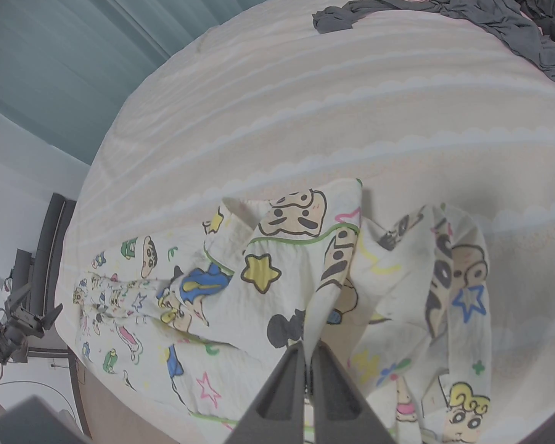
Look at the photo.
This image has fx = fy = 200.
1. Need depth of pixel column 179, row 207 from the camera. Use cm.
Somewhere near 23.3 centimeters.
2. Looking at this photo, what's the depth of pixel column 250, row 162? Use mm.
About 202 millimeters.
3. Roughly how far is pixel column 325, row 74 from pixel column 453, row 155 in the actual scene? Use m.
My estimate is 0.177 meters.
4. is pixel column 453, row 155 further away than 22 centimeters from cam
no
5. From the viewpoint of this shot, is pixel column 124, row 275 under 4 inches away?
no
